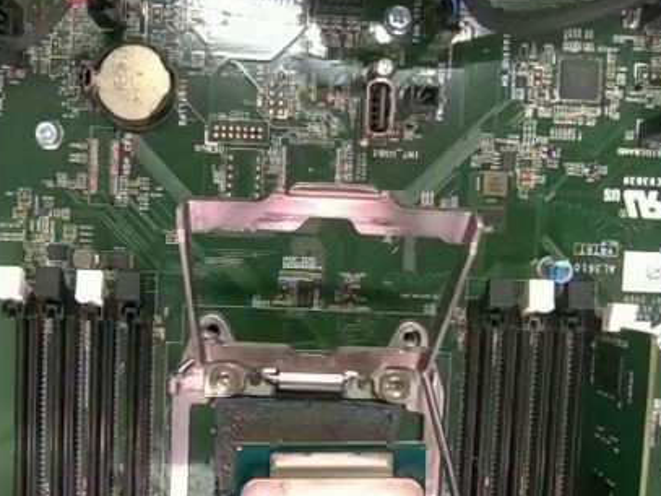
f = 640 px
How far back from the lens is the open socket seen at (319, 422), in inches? Approximately 6.8 in.
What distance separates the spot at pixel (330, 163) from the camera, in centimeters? Approximately 18.1 cm.
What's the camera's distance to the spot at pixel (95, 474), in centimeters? Approximately 17.4 cm.
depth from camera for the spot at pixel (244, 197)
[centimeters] Approximately 17.9 cm.
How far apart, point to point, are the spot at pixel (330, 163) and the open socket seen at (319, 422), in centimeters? Approximately 7.1 cm.
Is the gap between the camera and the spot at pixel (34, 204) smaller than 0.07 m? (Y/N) N.
